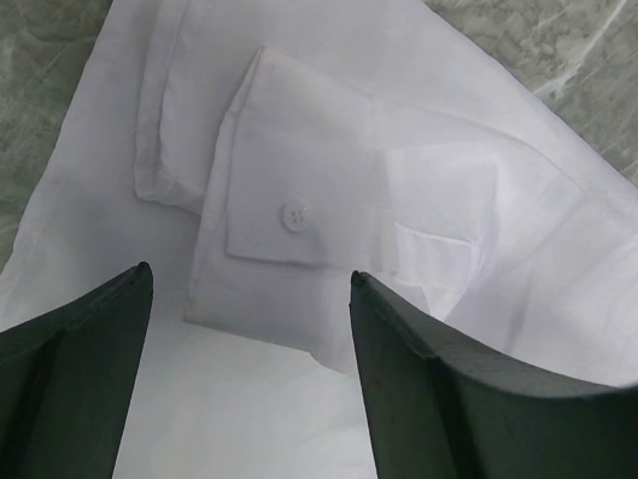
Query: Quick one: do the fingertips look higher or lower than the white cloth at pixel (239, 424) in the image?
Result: higher
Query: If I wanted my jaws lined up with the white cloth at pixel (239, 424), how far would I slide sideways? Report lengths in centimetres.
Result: 1.0 cm to the left
